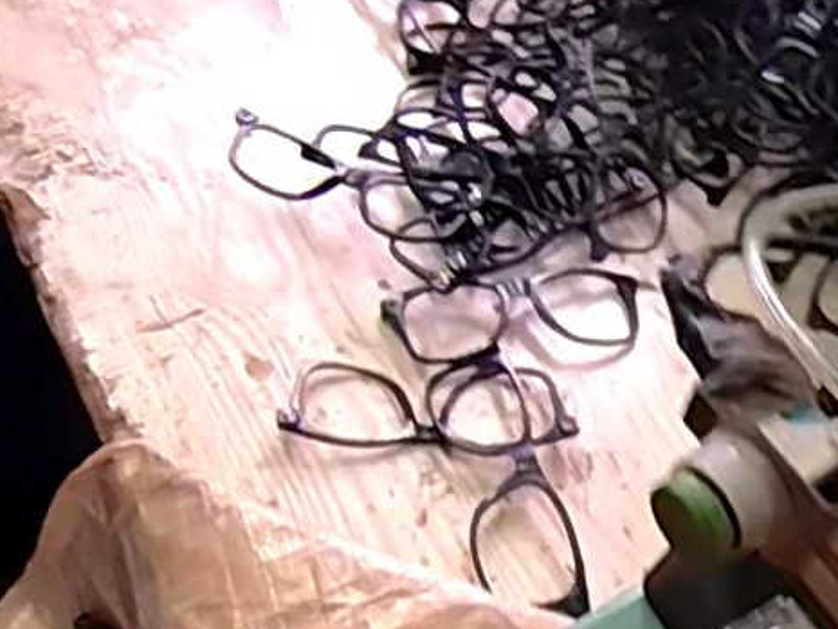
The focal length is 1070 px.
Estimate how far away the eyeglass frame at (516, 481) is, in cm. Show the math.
Edges: (515, 368), (551, 612)
Actual size ≈ 11.7 cm
Apparent size = √((551 - 515)² + (612 - 368)²) = 247 px
Depth = focal length · actual size / apparent size = 1070 · 11.7 / 247 = 50.7 cm
